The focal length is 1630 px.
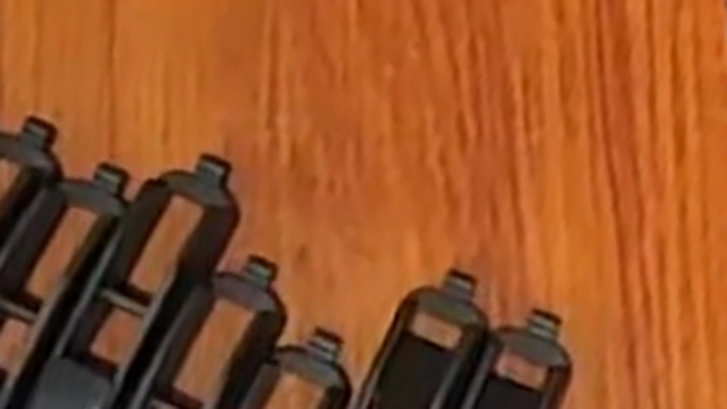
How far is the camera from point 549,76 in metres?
0.340

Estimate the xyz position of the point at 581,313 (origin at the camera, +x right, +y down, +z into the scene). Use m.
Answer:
(0.044, 0.022, 0.323)

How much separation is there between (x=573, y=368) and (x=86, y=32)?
124 mm

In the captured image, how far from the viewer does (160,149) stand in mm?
341

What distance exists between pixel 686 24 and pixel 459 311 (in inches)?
3.01

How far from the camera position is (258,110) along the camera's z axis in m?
0.341

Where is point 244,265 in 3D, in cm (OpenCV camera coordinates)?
(-2.4, 1.2, 33.3)

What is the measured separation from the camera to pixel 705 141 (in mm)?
332

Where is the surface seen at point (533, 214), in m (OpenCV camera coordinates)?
(0.035, 0.002, 0.331)

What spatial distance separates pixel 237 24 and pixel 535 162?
6.9 cm

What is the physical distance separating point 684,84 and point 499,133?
0.129 ft

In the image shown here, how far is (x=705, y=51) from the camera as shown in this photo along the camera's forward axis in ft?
1.103

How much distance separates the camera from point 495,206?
0.332m

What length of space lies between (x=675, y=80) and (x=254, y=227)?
0.301 feet

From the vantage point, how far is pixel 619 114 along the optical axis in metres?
0.336

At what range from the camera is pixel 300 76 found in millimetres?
342

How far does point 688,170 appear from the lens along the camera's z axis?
33.2 cm

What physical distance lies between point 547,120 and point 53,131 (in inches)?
4.05
